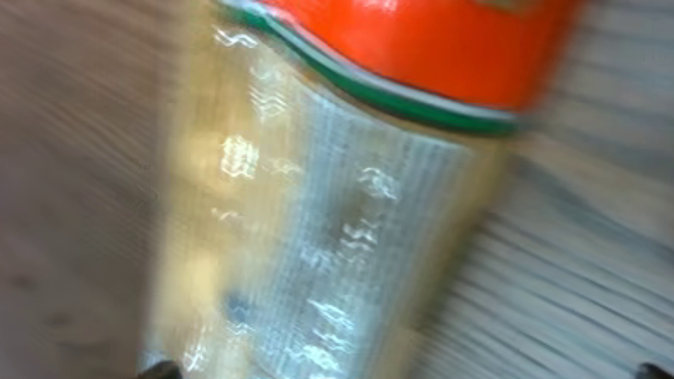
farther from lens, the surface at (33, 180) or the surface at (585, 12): the surface at (33, 180)
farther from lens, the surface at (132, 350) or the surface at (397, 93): the surface at (132, 350)
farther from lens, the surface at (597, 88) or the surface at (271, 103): the surface at (271, 103)
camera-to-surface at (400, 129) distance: 122 mm
